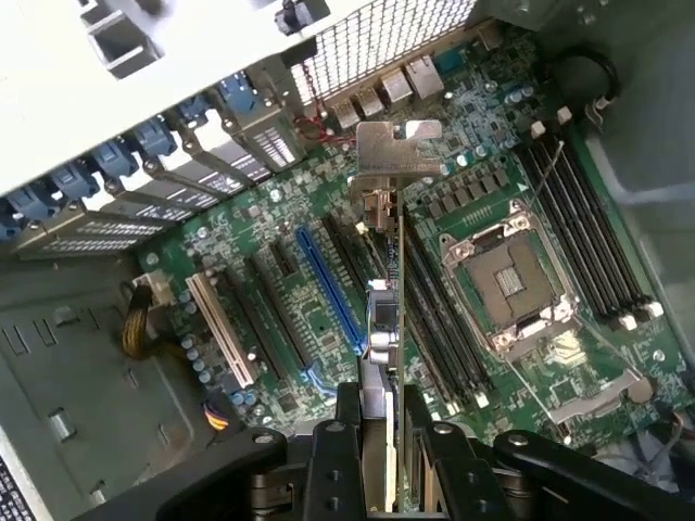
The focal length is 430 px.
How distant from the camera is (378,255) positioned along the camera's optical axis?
303mm

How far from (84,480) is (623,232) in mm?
353

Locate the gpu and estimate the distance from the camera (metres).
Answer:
[383, 327], 0.146 metres

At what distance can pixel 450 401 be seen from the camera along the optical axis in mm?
299

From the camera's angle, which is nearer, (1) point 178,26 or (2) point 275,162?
(2) point 275,162

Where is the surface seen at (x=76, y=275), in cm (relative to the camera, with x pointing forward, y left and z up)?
(24.8, 15.8, -0.6)

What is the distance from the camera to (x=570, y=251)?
299 mm

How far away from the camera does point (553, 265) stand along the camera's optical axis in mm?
301

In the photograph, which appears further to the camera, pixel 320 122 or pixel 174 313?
pixel 174 313

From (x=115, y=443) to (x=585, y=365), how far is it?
30.4 cm

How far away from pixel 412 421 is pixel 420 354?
19.3 centimetres

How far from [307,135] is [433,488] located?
0.23 metres

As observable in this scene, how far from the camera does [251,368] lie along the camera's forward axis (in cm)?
30.2

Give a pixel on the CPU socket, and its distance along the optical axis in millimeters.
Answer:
[512,277], 302 millimeters

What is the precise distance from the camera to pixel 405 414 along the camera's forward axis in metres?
0.13

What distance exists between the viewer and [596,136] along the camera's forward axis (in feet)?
0.95

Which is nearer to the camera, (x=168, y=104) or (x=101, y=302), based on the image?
(x=168, y=104)

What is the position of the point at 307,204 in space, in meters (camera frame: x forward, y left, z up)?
(0.303, 0.027, 0.043)

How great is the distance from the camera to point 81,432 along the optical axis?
0.20 meters
